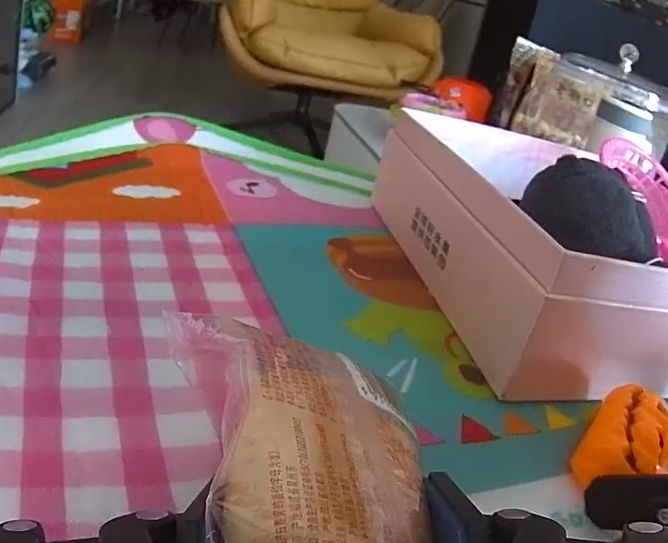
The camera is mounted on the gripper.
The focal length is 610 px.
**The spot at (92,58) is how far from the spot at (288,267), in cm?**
about 342.8 cm

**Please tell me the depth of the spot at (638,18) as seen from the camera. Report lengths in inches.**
about 85.5 in

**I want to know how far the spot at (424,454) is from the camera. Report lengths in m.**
about 0.198 m

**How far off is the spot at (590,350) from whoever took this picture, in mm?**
about 230 mm

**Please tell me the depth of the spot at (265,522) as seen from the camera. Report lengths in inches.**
about 4.0 in

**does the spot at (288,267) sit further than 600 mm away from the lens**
no

